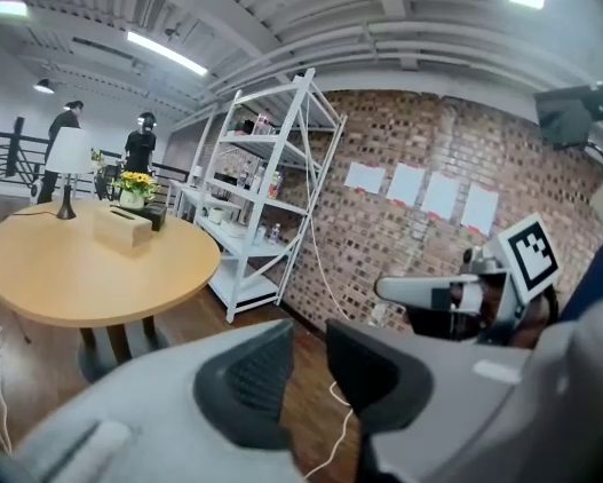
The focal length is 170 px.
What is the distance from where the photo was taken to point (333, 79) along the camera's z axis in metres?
1.401

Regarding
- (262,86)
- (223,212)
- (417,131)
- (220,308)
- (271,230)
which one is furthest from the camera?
(262,86)

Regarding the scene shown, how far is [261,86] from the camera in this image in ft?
6.896

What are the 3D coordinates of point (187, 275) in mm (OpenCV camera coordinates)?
(-359, 108, 482)

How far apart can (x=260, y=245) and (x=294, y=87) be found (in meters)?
1.189

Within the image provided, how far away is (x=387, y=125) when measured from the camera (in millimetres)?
1142

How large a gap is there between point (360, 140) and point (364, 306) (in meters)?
1.338

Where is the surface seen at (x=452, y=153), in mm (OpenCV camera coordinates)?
(1046, -602, 885)

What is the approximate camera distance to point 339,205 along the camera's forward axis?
54.06 inches

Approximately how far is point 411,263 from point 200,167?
3160mm

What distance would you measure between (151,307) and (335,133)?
1636 millimetres

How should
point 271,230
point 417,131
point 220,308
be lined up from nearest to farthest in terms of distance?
point 417,131, point 220,308, point 271,230

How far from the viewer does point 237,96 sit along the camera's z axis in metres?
1.334

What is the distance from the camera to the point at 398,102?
1072 mm

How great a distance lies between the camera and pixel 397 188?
111.7cm

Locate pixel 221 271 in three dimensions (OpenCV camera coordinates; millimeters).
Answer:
(-773, 296, 1575)

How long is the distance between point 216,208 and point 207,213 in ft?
0.781

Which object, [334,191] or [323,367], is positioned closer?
[323,367]

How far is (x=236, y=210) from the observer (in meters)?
2.067

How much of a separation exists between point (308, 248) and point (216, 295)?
0.955 m

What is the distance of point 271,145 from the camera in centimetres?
122.7

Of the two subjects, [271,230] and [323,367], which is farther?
[271,230]
